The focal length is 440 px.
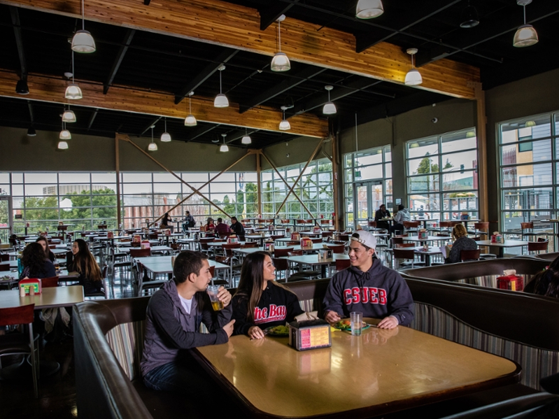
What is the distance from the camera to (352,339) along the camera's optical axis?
2197 mm

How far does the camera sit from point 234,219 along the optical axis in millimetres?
11729

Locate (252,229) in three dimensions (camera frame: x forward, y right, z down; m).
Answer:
(13.75, -0.85, 0.62)

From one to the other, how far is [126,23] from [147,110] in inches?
211

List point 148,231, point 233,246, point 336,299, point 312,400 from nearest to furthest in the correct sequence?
point 312,400
point 336,299
point 233,246
point 148,231

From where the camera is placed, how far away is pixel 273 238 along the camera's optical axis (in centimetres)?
981

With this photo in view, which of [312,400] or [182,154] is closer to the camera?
[312,400]

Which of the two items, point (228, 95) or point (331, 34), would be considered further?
point (228, 95)

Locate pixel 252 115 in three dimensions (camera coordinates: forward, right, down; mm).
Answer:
(13119, -832, -2844)

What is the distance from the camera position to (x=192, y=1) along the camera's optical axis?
6571 mm

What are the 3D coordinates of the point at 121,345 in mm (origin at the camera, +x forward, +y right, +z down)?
(2611, -970, 833)

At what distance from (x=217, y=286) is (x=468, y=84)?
961 cm

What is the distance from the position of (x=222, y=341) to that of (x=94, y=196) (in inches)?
649

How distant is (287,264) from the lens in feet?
18.0

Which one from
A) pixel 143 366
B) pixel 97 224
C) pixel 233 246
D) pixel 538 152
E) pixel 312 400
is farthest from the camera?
pixel 97 224

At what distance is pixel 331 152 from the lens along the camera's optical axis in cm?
1545

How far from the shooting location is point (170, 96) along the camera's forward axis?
38.3 ft

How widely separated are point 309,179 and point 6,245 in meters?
11.0

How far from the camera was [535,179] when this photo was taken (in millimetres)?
9819

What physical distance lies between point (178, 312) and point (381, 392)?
50.6 inches

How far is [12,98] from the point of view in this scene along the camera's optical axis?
12.6 m

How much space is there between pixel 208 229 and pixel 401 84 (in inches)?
260

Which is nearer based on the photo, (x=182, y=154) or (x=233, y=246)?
(x=233, y=246)
